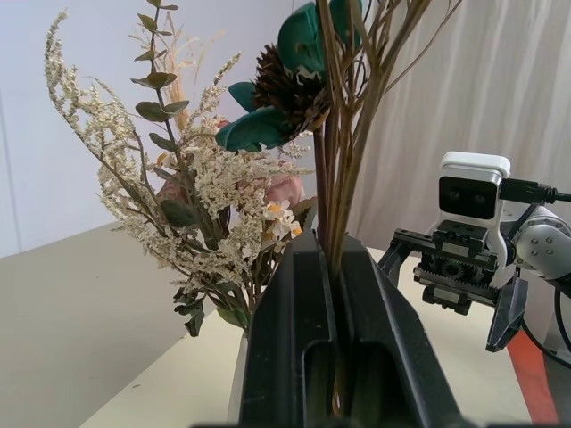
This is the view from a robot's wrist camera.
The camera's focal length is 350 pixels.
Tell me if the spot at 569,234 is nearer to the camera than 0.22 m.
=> No
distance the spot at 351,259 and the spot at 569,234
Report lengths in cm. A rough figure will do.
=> Best guess: 36 cm.
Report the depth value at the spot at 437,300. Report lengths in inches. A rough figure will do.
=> 11 in, roughly.
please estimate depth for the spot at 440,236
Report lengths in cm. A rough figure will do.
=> The spot at 440,236 sits about 27 cm away.
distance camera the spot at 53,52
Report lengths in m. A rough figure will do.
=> It's 0.17 m away.
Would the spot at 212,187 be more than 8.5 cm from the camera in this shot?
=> Yes
